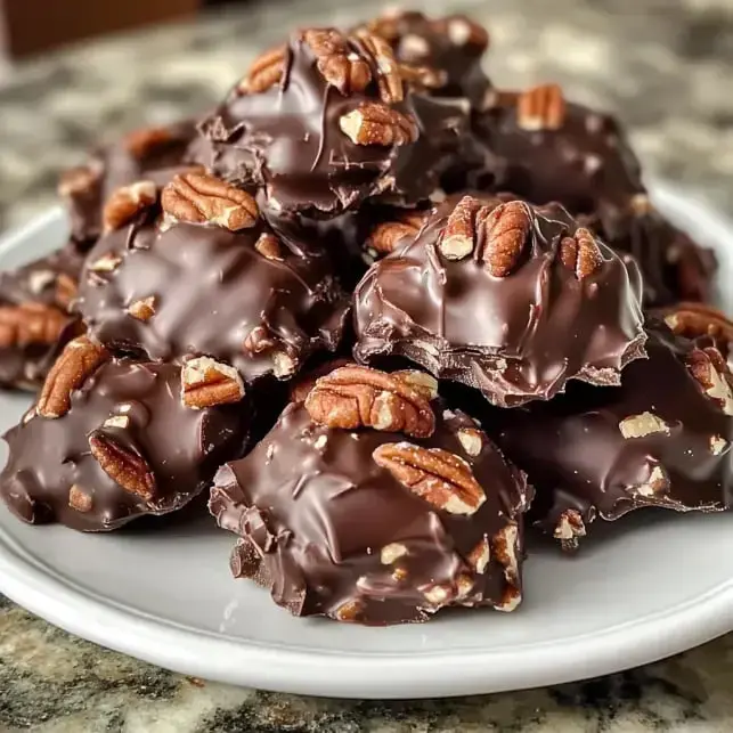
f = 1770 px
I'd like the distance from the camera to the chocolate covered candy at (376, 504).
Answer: Approximately 327 mm.
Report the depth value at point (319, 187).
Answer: Approximately 366 mm.
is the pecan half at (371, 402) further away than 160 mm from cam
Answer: Yep.
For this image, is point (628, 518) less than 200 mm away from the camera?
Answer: Nope.
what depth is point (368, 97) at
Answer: Approximately 373 mm.
